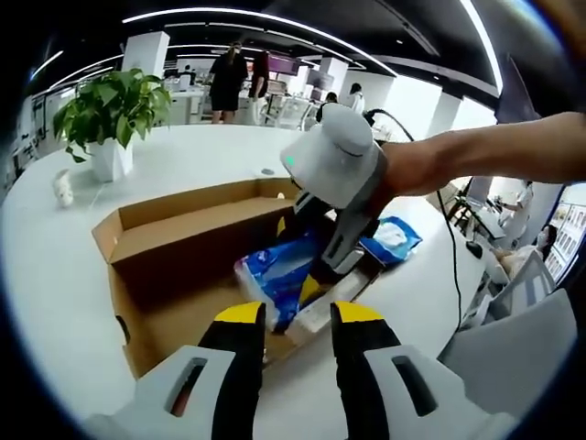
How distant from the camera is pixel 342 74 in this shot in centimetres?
529.8

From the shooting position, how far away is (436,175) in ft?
0.485

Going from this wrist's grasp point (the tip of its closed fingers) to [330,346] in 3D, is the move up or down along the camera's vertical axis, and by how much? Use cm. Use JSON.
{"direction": "down", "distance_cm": 11.9}

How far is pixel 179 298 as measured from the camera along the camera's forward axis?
0.683 feet

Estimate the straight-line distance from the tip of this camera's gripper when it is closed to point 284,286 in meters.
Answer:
0.096

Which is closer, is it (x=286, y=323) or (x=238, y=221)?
(x=286, y=323)

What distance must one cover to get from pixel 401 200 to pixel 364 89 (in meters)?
6.224

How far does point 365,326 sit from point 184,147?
73.6 centimetres

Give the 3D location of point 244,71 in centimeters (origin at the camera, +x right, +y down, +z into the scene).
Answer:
(-76.0, -203.4, 202.9)

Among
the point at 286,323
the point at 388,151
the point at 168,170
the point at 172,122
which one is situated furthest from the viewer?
the point at 172,122

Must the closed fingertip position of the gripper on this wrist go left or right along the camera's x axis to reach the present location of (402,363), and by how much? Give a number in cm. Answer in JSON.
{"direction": "right", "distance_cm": 4.2}

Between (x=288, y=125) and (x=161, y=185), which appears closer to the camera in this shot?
(x=161, y=185)

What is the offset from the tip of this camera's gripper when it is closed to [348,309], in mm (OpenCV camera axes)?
(29, 0, -27)

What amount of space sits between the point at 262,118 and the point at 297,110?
24.46 inches

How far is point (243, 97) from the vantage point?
233.7cm

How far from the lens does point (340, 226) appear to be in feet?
0.598

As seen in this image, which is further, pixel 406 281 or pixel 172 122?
pixel 172 122

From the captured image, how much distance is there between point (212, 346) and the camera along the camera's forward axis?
0.061 metres

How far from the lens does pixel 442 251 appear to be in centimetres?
46.0

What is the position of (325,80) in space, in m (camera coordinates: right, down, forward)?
(0.531, -2.870, 3.265)

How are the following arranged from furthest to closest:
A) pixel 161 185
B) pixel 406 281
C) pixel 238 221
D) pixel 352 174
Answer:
1. pixel 161 185
2. pixel 406 281
3. pixel 238 221
4. pixel 352 174

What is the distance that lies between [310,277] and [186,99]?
3.181 metres

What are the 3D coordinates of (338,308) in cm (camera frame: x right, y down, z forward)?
(2.1, 5.0, 9.9)

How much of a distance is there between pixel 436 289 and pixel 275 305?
361mm

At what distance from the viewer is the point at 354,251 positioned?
0.587 feet

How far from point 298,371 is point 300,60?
3.853m

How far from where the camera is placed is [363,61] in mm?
4449
